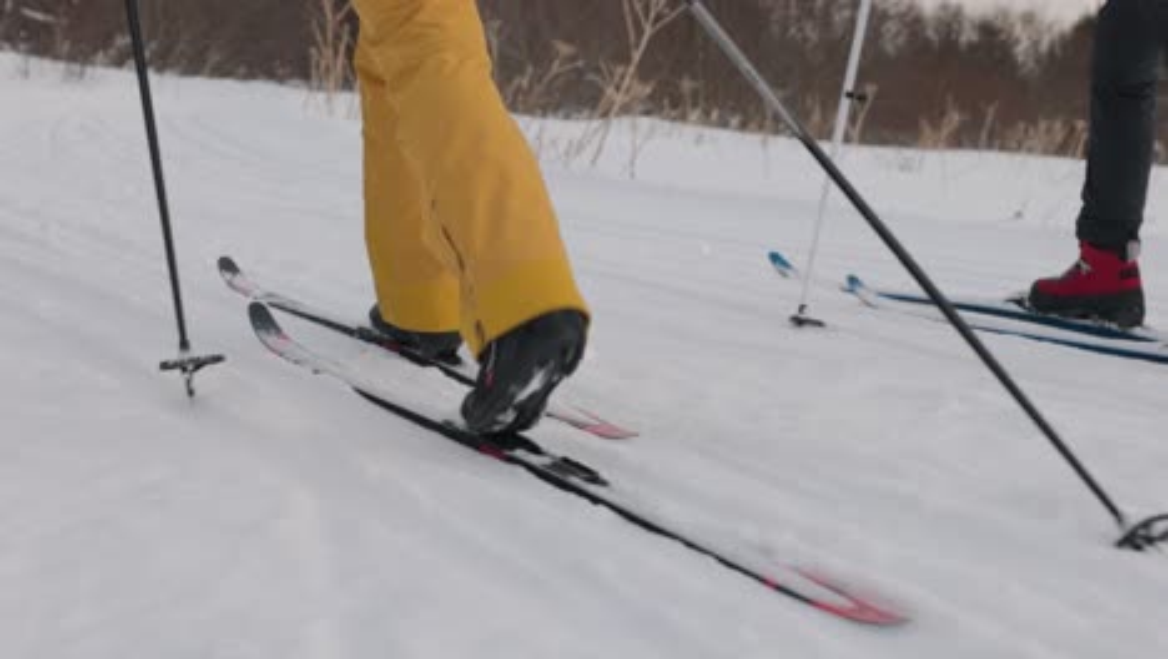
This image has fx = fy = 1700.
Q: How far apart, point to point, are the black ski seen at (575, 483) and the boot sole seen at (1091, 308) (feet)? Digits only.
A: 6.5
Q: Compute the real length of the boot sole seen at (1091, 308). Answer in feet. Digits only.
A: 1.0
Q: How much length does the red ski boot seen at (1094, 288) have (feet)? Digits only.
A: 0.9
